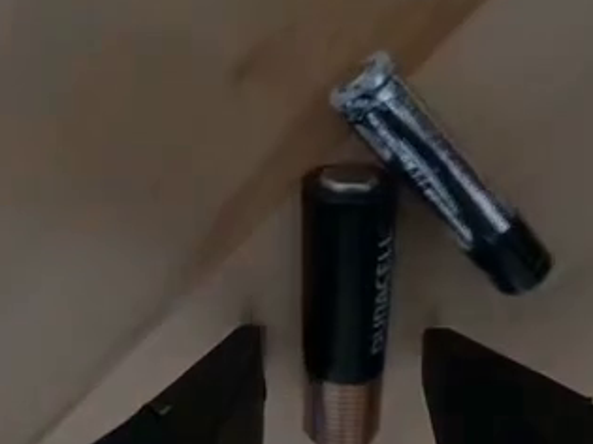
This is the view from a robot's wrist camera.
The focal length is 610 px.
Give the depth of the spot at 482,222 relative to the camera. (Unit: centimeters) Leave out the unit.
9.3
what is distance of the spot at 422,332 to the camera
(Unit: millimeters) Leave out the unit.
110
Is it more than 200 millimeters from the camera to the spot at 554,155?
no
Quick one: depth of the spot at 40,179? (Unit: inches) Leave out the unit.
3.7
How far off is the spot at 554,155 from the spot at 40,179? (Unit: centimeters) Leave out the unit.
8.0
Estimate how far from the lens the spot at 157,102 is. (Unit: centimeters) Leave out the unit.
8.9
